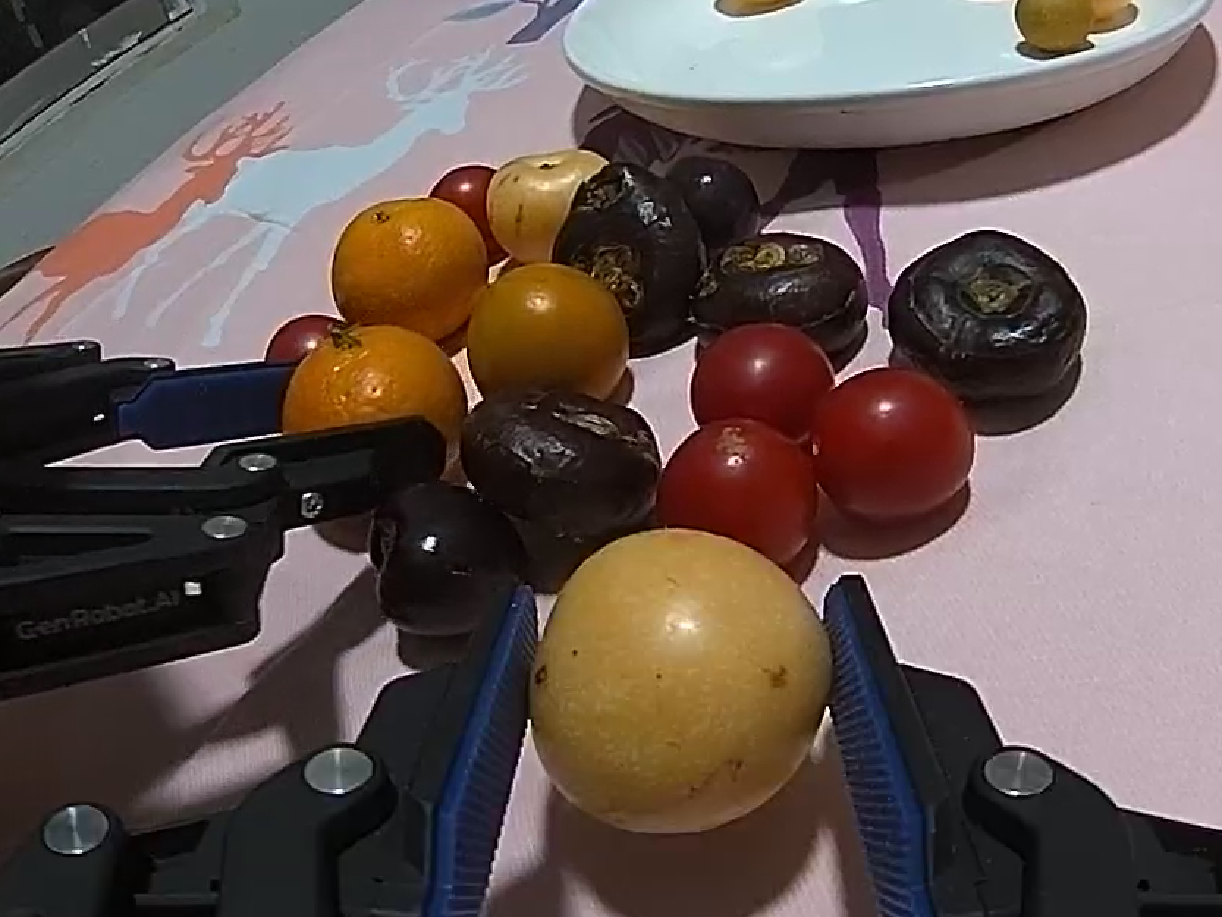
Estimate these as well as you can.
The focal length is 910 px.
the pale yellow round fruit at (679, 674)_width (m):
0.036
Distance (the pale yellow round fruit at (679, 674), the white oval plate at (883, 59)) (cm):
27.9
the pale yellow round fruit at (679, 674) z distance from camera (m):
0.101
